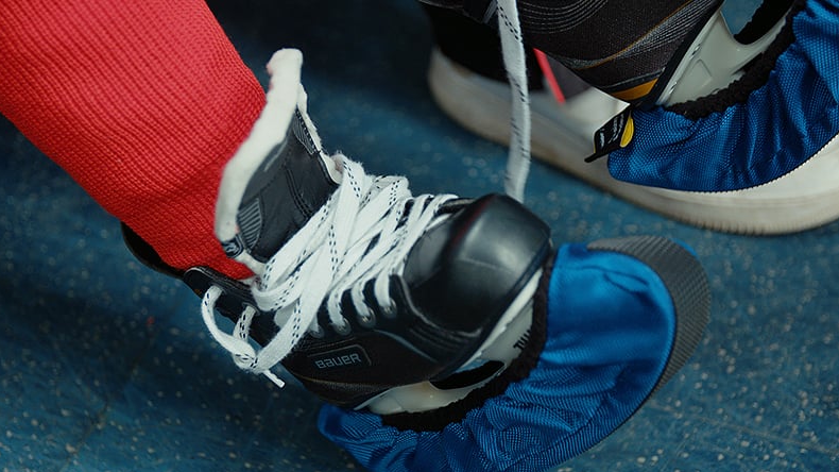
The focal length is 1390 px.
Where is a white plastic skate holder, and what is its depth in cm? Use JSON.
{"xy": [714, 61], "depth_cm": 82.9}
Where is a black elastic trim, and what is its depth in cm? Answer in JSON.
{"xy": [492, 385], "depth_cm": 75.9}
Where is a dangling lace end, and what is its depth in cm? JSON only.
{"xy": [236, 338], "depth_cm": 75.1}
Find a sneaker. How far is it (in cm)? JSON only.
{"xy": [696, 208], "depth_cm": 95.5}
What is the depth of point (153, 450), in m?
0.841
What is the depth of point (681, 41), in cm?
79.5
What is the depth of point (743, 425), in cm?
84.4
